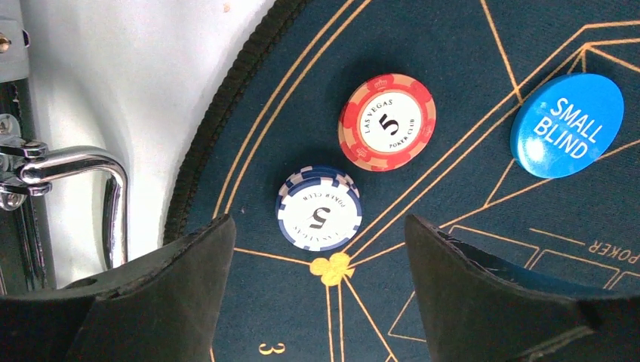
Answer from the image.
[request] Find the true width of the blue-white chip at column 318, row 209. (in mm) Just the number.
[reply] 39
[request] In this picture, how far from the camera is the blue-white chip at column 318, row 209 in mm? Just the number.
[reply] 153
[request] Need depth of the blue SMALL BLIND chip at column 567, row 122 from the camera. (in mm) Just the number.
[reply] 148
